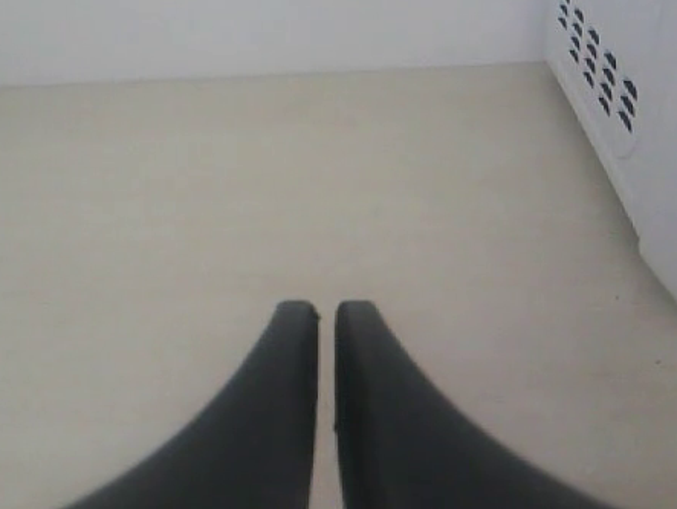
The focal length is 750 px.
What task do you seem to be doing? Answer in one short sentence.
I can't tell what the task is from this view.

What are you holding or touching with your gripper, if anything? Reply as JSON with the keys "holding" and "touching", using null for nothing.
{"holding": null, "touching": null}

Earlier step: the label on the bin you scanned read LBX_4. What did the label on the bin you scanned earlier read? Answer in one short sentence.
The label on the bin read LBX_4.

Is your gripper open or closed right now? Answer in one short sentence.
My gripper is nearly closed, with only a narrow gap between the fingers.

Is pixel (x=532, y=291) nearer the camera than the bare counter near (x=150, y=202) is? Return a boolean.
True

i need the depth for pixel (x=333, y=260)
449 millimeters.

